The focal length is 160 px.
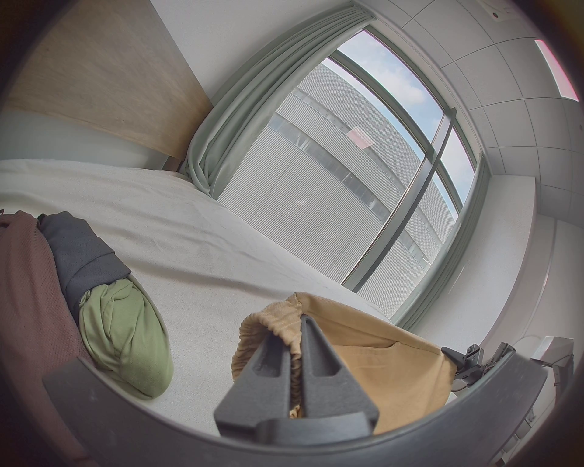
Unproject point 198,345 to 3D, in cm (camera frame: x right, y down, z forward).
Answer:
(-12.8, 15.4, 16.9)

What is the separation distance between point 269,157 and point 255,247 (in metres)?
0.69

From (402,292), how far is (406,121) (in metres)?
1.72

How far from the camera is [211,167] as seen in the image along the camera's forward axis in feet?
2.82

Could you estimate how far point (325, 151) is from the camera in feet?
3.62

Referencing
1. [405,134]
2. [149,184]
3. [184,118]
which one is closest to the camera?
[149,184]

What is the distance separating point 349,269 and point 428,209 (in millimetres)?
1020

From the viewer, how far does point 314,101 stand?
0.99 meters

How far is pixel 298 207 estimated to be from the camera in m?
1.16

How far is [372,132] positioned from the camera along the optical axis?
1.12m

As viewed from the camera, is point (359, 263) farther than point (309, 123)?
Yes

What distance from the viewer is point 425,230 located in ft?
4.23

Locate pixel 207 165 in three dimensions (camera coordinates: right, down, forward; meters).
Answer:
(-0.504, -0.412, 0.838)

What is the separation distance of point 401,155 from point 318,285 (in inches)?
55.38

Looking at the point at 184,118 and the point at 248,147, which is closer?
the point at 184,118

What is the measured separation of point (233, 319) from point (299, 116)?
128.6 cm

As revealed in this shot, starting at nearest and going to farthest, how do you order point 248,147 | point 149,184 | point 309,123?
point 149,184
point 248,147
point 309,123

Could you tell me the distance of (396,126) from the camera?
1.14 m

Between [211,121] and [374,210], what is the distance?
4.512 ft

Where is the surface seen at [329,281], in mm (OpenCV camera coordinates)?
(264, 335, 1060)

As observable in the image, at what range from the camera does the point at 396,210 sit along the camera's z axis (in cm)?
129.5

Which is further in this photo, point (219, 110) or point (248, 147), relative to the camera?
point (248, 147)

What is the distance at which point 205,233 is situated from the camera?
0.47m
